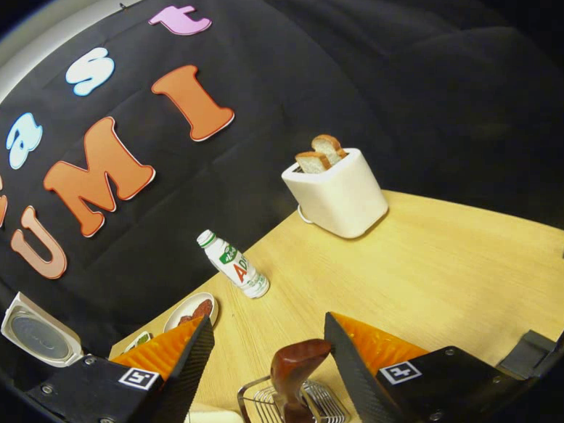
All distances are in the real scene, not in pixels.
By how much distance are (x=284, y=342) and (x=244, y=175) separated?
0.564 m

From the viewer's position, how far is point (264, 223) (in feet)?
2.572

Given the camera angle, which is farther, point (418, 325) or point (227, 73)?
point (227, 73)

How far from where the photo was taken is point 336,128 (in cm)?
77.3

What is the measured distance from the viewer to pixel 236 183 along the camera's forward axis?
72.1 centimetres

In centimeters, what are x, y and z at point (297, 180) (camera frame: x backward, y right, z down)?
(-43.1, 3.0, -6.6)

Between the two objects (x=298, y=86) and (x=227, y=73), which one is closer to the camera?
(x=227, y=73)

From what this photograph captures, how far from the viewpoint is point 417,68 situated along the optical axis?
1.568 ft

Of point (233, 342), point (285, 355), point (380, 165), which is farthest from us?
point (380, 165)

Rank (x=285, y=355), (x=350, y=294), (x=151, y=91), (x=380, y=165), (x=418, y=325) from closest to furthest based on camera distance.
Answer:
(x=285, y=355) → (x=418, y=325) → (x=350, y=294) → (x=151, y=91) → (x=380, y=165)

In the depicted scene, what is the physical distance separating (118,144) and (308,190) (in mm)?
598

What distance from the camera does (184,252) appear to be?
720 mm

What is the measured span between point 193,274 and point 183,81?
0.741 m

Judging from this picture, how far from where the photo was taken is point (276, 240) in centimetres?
62.3

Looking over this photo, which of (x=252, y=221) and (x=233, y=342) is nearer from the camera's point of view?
(x=233, y=342)

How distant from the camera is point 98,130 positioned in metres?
0.523

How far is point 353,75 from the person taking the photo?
26.83 inches

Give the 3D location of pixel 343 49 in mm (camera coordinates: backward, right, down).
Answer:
(-613, 233, -646)

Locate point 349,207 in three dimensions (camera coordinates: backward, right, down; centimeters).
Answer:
(-37.5, 11.2, -0.7)

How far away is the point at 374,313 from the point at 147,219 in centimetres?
68.5

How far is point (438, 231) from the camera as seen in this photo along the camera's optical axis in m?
0.300

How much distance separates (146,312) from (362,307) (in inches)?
32.92

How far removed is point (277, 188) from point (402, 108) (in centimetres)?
53.7
